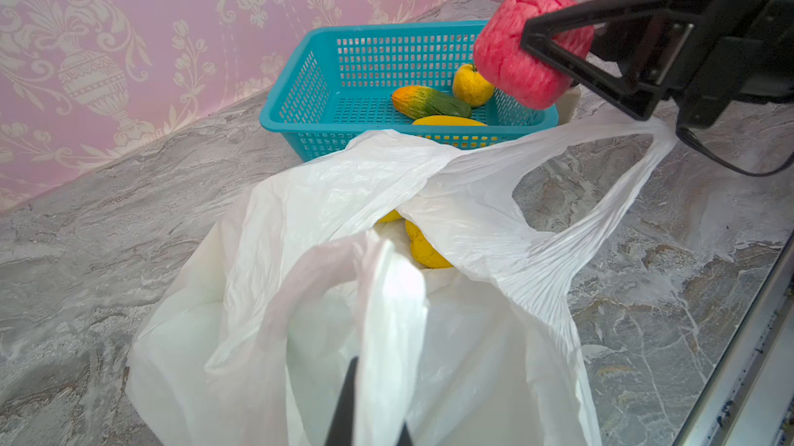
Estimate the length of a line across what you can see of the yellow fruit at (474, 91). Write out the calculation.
Physical size ≈ 6.4 cm
Opposite edges: (456, 72), (485, 102)
Apparent size = √((485 - 456)² + (102 - 72)²) = 42 px
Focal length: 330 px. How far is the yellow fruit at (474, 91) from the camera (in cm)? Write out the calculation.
Distance = focal length · physical size / apparent size = 330 · 6.4 / 42 = 50.3 cm
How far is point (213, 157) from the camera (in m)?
0.54
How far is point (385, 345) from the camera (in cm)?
7.7
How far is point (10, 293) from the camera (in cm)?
40.8
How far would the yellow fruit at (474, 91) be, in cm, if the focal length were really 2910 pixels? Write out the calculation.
Distance = focal length · physical size / apparent size = 2910 · 6.4 / 42 = 443.4 cm
